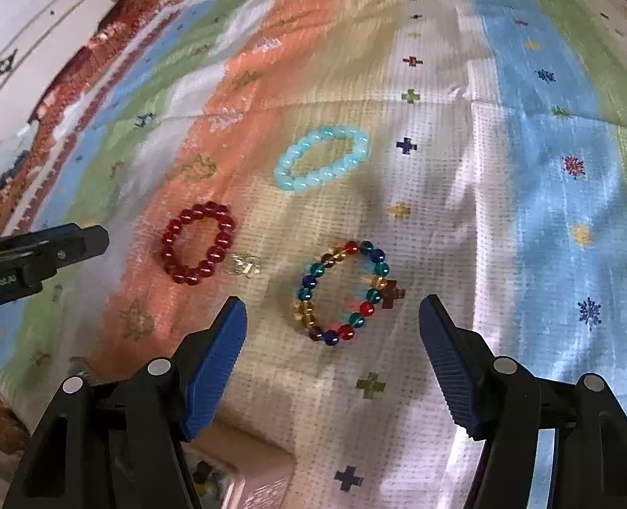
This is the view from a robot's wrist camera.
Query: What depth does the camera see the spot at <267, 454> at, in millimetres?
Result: about 150 mm
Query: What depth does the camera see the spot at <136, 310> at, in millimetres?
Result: about 242 mm
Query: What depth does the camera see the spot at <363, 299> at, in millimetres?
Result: about 200 mm
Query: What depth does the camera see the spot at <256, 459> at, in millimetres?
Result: about 133 mm
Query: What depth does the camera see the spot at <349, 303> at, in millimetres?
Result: about 201 mm
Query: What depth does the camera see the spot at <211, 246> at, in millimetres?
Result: about 241 mm
